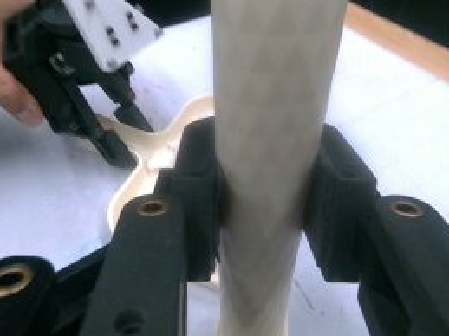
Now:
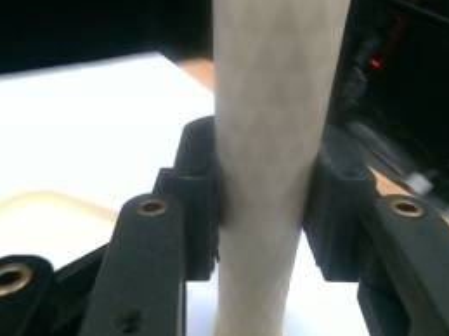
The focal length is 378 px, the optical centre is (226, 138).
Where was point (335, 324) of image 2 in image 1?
out of view
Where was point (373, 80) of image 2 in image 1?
out of view
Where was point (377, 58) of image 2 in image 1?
out of view
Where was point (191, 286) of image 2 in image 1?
hidden
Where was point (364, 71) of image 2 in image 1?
out of view
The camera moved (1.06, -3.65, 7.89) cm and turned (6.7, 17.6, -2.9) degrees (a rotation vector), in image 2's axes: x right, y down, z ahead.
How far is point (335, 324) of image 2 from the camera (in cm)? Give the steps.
Same point in image 1: out of view, so can't triangulate
Depth ≈ 25.4 cm
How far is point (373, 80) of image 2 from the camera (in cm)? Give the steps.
Same point in image 1: out of view, so can't triangulate
Depth ≈ 188.9 cm
